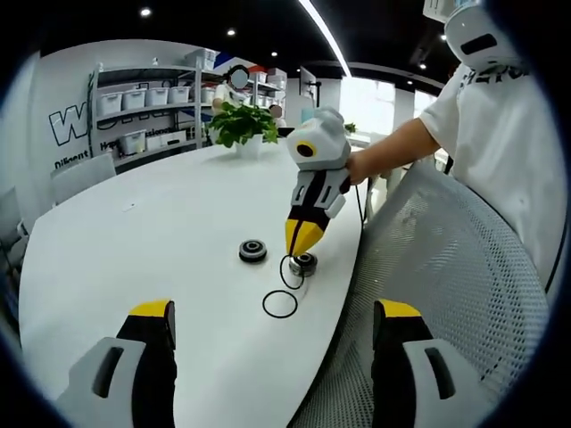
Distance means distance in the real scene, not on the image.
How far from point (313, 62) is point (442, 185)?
5.624m

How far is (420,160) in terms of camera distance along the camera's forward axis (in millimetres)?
288

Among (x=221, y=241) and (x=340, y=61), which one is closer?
(x=221, y=241)

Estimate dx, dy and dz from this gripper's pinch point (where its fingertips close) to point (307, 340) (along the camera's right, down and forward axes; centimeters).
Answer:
(2.4, 7.8, 6.2)

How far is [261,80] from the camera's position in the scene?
10.481 ft

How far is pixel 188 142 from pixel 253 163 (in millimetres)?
1945

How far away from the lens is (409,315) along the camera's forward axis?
0.244 feet

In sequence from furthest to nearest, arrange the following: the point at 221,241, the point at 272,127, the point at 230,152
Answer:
the point at 230,152 > the point at 272,127 > the point at 221,241

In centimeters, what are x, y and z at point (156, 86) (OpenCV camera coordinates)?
(-184.8, -192.8, 179.2)

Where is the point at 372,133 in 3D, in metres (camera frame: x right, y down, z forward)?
(2.554, -2.394, 4.562)

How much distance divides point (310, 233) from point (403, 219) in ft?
0.557

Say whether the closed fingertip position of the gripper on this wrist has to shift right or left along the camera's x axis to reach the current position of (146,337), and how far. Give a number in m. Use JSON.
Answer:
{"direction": "left", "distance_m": 0.063}

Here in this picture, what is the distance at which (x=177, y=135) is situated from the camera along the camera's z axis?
2199 millimetres

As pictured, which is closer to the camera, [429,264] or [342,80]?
[429,264]

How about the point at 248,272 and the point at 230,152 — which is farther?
the point at 230,152

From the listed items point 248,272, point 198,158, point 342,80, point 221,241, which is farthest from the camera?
point 342,80

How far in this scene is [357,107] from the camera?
449.5 centimetres

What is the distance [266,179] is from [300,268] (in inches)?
17.16

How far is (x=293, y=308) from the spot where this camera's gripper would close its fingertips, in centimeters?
11.6

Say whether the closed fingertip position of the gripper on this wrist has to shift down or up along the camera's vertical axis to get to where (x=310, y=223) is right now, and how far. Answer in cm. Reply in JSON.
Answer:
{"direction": "up", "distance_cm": 5.1}

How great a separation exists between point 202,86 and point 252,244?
3.406 meters

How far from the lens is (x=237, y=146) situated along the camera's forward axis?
92.3cm

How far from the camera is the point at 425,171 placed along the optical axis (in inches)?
10.09

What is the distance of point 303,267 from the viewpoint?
26.1cm

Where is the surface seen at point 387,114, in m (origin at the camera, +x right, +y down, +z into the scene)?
(2.990, -2.930, 4.193)

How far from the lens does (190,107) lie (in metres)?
2.146

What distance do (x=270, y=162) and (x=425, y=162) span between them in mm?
700
